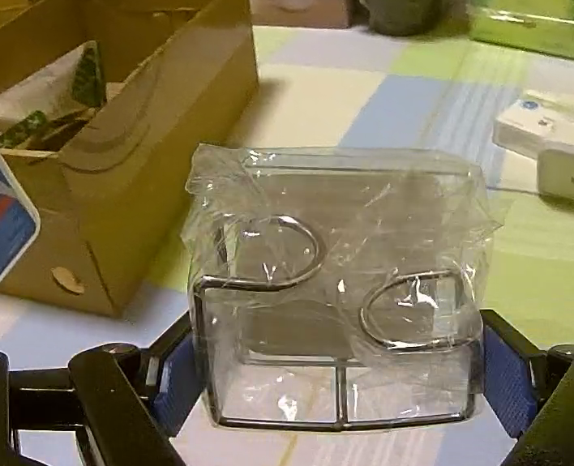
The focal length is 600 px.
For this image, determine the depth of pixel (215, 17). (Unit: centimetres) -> 49.9 cm.
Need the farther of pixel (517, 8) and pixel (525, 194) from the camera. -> Pixel (517, 8).
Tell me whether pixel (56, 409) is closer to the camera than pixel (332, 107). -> Yes.
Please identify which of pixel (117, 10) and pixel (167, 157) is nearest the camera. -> Pixel (167, 157).
